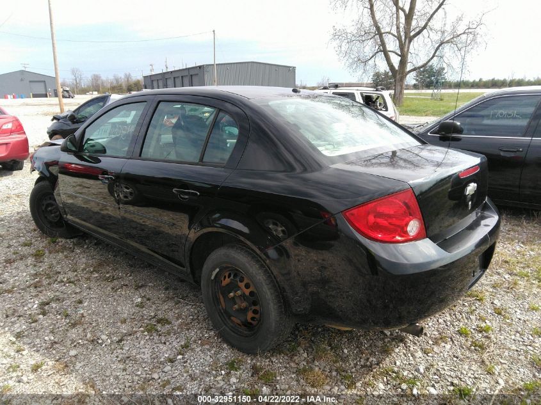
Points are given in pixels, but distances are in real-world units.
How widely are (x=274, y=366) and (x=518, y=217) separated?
3.99 metres

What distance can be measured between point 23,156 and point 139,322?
262 inches

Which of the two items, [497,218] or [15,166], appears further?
[15,166]

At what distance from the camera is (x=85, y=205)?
11.4 ft

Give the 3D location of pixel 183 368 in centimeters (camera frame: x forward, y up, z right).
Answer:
(231, -102, -54)

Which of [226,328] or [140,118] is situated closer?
[226,328]

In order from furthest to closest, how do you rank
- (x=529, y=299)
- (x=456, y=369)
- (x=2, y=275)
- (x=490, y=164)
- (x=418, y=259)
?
(x=490, y=164) → (x=2, y=275) → (x=529, y=299) → (x=456, y=369) → (x=418, y=259)

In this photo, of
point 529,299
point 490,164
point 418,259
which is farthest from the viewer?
point 490,164

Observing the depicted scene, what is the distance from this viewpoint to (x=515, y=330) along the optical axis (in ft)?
8.48

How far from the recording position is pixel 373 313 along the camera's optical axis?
1859 millimetres

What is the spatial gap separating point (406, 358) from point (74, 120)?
9.80 metres

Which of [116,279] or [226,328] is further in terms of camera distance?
[116,279]

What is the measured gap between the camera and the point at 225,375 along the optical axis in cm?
224

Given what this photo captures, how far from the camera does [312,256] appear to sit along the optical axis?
1918 millimetres

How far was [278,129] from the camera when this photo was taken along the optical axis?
7.23ft

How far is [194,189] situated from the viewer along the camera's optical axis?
2.41 m

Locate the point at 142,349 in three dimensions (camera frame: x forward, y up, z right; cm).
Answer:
(249, -97, -85)

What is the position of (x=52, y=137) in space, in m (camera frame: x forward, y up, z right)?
(9.56, 1.66, -5.55)

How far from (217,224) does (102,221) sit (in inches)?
61.2

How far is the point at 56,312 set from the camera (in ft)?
9.60

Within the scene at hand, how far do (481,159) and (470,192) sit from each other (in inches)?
14.7

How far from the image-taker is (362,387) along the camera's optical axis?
7.03 feet

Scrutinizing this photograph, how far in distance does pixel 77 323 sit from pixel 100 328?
0.69 feet
